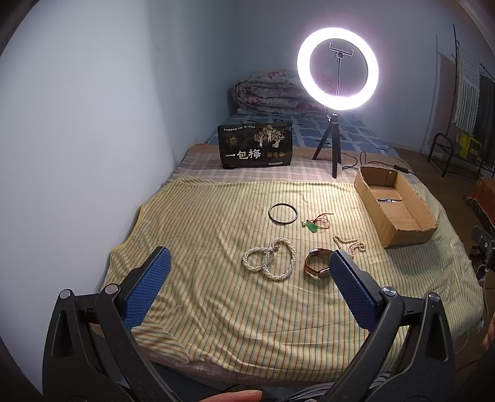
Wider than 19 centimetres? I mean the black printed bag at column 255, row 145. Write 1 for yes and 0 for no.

0

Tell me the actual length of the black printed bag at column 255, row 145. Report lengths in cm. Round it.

24 centimetres

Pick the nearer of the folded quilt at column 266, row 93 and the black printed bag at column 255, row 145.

the black printed bag

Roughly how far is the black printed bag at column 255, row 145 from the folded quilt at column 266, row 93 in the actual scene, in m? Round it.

0.78 metres

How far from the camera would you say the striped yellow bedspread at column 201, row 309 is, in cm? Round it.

27 centimetres

